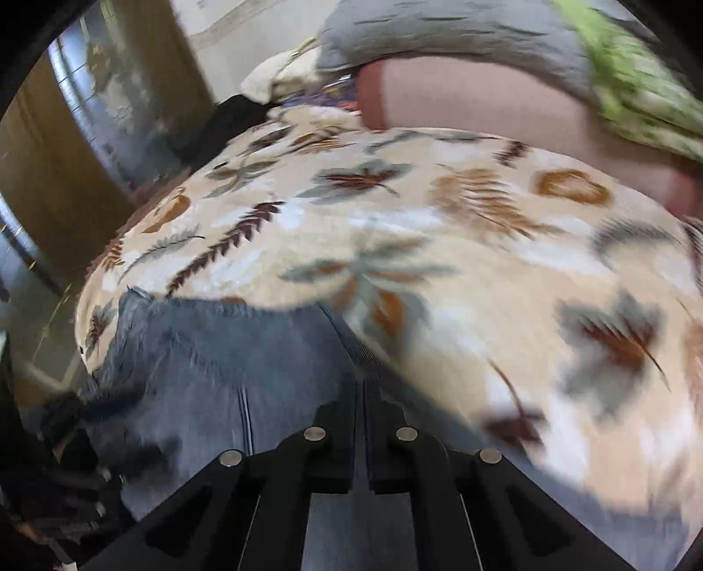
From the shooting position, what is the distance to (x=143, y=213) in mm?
525

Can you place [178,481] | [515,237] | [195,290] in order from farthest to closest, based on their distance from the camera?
[195,290]
[515,237]
[178,481]

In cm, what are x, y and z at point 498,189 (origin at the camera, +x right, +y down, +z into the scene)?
(18.6, -15.7, 29.3)

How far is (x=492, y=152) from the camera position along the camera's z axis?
353mm

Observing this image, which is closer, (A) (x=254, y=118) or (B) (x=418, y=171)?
(B) (x=418, y=171)

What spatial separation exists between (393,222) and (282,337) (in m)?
0.177

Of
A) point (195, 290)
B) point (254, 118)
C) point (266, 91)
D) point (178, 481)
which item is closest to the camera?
point (178, 481)

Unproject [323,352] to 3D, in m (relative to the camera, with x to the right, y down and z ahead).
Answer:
(-0.024, 0.032, 0.197)

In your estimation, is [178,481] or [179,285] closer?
[178,481]

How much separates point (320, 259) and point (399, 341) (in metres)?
0.127

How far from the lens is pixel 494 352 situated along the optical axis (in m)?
0.189

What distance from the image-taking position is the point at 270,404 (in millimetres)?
183

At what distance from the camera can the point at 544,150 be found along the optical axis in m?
0.336

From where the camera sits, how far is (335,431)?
81mm

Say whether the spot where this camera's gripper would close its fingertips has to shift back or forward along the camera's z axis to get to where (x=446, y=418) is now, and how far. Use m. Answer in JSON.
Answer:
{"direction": "forward", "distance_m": 0.038}

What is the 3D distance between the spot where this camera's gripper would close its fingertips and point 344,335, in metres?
0.079

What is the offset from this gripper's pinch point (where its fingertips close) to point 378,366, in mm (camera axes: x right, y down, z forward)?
(15, 5, 65)

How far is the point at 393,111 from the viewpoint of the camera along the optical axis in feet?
1.513

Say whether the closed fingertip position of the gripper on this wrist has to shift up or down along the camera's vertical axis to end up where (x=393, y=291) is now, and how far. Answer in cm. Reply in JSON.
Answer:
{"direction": "up", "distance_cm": 5.3}

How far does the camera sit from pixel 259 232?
1.104 feet

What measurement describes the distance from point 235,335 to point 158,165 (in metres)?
1.178

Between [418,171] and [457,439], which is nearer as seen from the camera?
[457,439]

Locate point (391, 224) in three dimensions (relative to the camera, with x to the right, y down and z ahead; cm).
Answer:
(4.0, -9.5, 29.0)

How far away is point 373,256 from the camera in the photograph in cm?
27.0

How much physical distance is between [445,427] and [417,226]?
0.678 feet

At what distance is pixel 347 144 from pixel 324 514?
55.6cm

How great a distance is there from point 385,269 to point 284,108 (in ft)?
2.103
